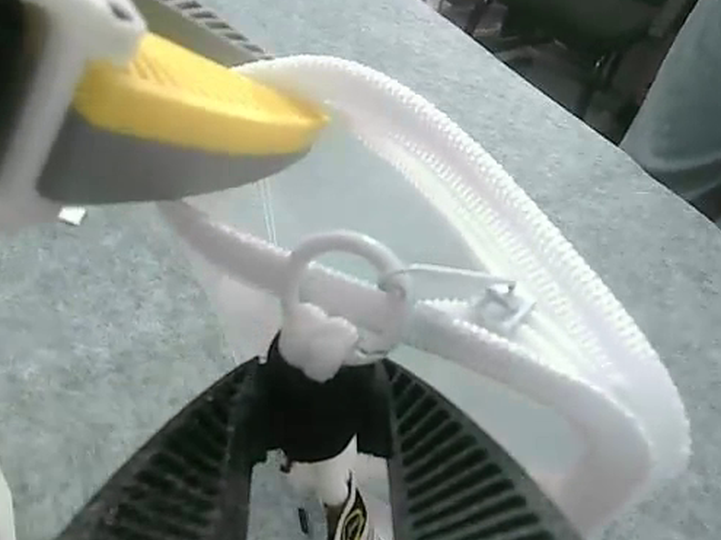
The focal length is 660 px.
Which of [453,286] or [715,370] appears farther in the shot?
[715,370]

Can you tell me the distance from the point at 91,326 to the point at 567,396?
0.865 ft

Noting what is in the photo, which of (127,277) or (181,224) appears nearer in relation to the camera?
(181,224)

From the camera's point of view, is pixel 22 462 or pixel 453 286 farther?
pixel 22 462

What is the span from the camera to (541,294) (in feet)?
0.467

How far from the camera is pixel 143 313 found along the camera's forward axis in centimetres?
34.3

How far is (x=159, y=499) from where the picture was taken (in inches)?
3.73

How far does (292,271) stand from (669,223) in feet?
1.521

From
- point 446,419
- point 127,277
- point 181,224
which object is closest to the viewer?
point 446,419

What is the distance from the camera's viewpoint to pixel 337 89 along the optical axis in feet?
0.501

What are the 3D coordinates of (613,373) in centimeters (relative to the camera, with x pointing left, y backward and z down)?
(-5.3, -13.7, 2.1)

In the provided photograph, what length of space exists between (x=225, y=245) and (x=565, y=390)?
77 mm

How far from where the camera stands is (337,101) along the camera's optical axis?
15.4cm

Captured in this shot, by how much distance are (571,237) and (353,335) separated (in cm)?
38.0

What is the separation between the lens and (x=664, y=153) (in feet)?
2.923

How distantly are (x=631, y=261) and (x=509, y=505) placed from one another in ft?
1.375

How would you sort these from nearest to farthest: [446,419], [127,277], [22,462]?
[446,419]
[22,462]
[127,277]

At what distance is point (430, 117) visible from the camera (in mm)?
152

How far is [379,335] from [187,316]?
0.233 meters

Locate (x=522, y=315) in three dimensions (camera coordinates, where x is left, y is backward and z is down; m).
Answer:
(-0.034, -0.141, 0.010)

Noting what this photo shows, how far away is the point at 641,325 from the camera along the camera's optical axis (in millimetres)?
427

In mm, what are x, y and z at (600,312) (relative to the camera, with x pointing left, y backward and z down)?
(-50, -138, 9)

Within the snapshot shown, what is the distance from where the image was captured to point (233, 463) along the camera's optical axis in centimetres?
10.7
